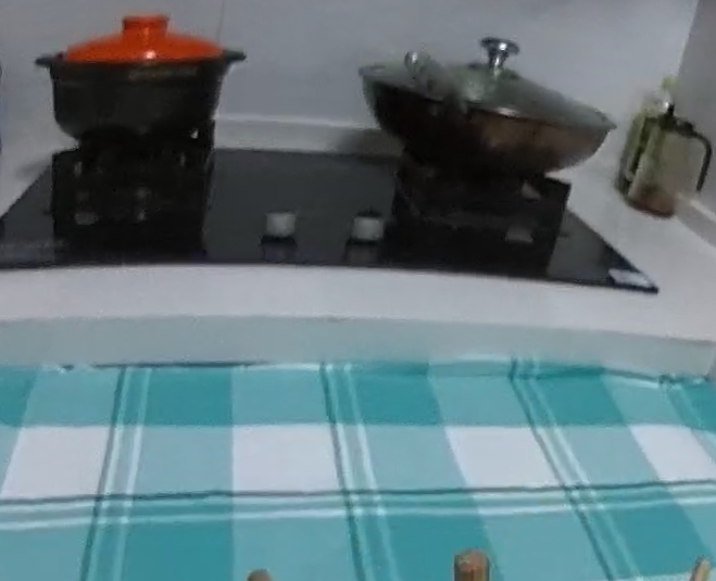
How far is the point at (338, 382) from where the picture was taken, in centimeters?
53.3 centimeters.
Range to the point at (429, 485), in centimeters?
43.7 centimeters.
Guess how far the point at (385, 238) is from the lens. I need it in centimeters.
68.5 centimeters.
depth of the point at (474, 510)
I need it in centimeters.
41.9 centimeters.
